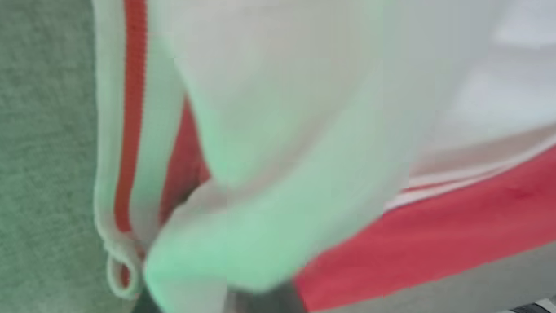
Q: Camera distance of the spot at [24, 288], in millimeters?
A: 94mm
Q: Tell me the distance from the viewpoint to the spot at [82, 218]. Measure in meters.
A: 0.087m
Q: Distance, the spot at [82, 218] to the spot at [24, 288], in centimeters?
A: 2.7cm
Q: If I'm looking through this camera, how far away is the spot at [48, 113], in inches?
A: 2.8in
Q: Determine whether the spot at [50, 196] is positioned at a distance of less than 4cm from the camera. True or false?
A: False
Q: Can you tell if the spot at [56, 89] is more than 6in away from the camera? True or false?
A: False
